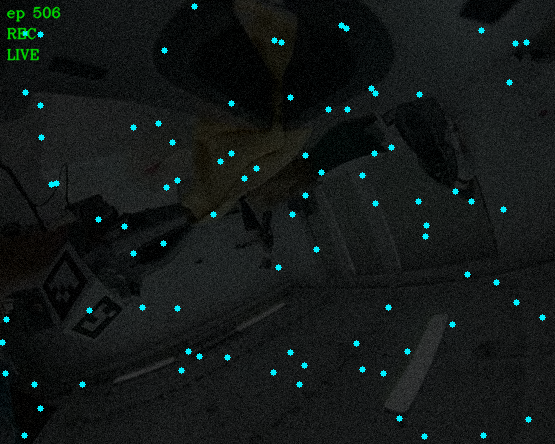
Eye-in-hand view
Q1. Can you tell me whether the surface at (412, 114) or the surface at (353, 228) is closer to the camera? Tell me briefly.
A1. Looks like the surface at (412, 114).

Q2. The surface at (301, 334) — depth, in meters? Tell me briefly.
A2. Depth: 3.14 m.

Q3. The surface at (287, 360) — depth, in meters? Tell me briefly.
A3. I'd say 2.46 m.

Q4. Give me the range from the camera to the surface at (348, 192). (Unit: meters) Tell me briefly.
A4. I'd estimate 3.59 m.

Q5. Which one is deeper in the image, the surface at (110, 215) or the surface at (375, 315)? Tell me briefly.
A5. The surface at (375, 315) lies farther out.

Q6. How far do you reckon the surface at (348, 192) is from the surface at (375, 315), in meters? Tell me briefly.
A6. Somewhere around 2.27 m.

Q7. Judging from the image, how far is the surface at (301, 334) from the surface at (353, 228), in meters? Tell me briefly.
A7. My estimate is 2.28 m.

